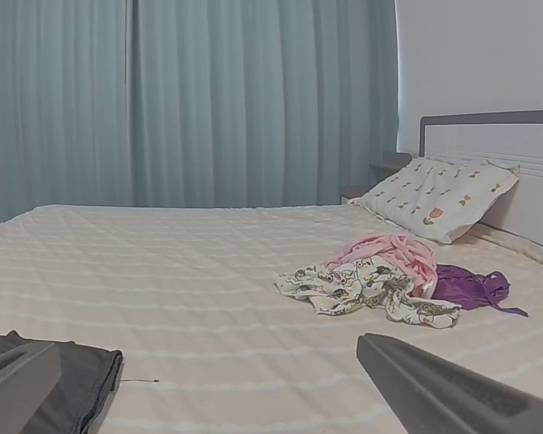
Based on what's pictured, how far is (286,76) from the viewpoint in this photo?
1820mm

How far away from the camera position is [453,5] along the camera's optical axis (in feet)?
4.311

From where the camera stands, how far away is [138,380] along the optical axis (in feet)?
1.451

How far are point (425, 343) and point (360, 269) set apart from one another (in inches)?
8.78

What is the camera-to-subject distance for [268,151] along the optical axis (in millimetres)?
1914

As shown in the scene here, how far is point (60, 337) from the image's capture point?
499mm

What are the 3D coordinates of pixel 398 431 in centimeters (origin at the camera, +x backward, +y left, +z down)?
(-38.4, -17.2, 27.3)

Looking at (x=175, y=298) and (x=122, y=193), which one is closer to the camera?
(x=175, y=298)

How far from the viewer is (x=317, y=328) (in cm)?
62.5

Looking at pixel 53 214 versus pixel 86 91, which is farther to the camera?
pixel 86 91

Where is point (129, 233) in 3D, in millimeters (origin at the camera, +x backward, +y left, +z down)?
(-1137, 519, 70)

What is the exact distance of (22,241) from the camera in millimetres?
940

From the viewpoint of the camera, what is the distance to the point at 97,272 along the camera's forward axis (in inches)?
30.56

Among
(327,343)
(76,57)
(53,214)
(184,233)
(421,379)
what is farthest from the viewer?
(76,57)

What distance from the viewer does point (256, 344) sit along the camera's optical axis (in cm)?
56.3

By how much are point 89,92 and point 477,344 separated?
6.822 ft

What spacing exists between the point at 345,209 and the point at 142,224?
95.3 cm

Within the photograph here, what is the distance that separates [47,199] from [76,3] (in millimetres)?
1291

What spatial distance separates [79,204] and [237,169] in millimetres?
1033

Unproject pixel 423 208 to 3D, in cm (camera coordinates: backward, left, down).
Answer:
(-122.6, -57.8, -2.4)

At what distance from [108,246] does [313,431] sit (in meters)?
0.856

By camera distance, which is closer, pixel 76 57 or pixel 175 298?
pixel 175 298

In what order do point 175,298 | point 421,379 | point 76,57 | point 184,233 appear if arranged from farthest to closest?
1. point 76,57
2. point 184,233
3. point 175,298
4. point 421,379
